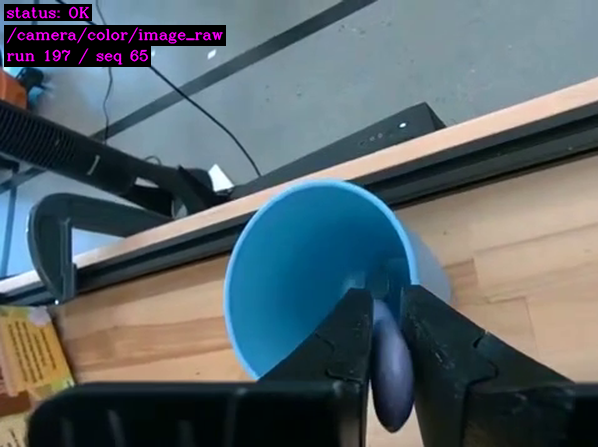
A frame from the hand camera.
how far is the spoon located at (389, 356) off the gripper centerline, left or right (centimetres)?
left 0.3 cm
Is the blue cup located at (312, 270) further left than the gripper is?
yes
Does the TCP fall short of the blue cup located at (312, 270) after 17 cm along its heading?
no
